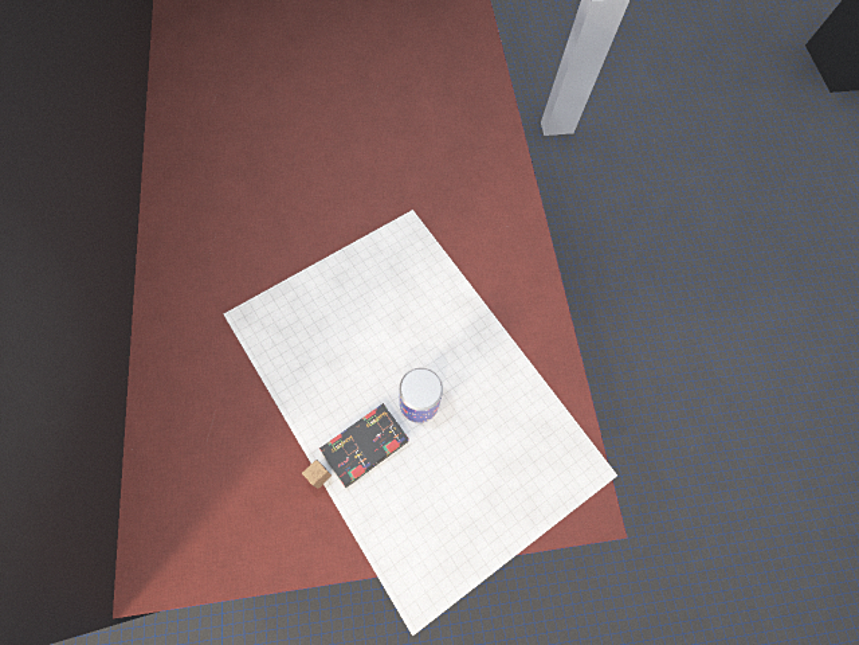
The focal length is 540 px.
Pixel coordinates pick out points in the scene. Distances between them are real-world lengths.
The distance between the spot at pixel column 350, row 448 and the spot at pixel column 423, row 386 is 17.0 centimetres.
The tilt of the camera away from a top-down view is 22°.
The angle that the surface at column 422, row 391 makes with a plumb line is 90°.
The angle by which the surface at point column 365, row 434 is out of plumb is 90°.
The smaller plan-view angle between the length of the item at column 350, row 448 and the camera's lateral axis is 37°.
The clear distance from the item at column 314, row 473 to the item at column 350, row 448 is 0.8 centimetres.
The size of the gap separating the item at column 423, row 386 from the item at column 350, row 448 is 2.0 centimetres.
